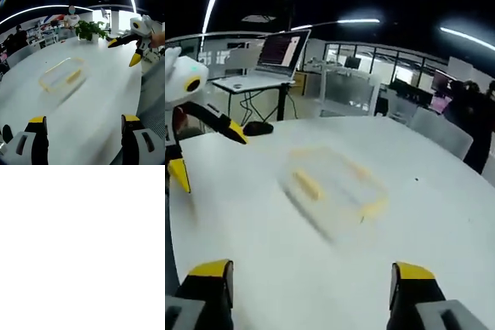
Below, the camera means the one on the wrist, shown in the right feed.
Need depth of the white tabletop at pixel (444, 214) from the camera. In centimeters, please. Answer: 38 cm
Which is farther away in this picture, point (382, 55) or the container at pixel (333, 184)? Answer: Point (382, 55)
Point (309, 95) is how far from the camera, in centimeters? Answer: 457 cm
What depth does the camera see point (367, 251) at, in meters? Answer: 0.26 m
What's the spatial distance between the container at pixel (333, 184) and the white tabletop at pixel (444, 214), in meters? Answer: 0.30 m
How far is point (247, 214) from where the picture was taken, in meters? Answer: 0.27 m
